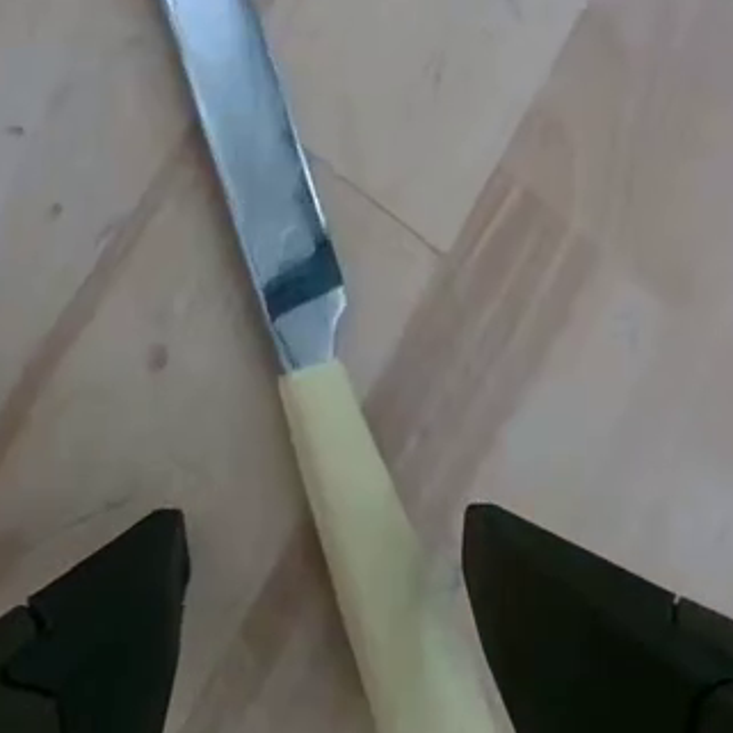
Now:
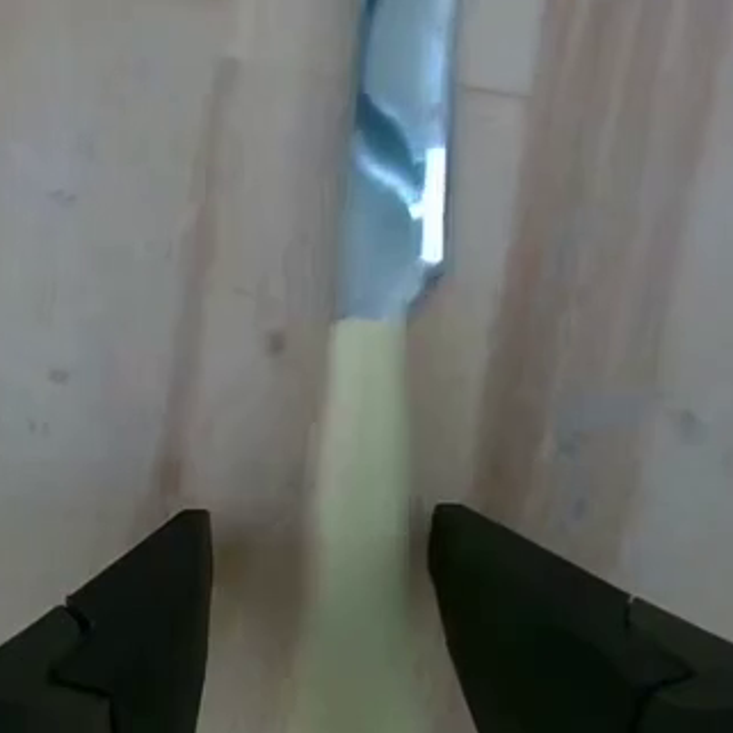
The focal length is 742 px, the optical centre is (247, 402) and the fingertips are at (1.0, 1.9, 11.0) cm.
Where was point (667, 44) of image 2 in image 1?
[548, 270]
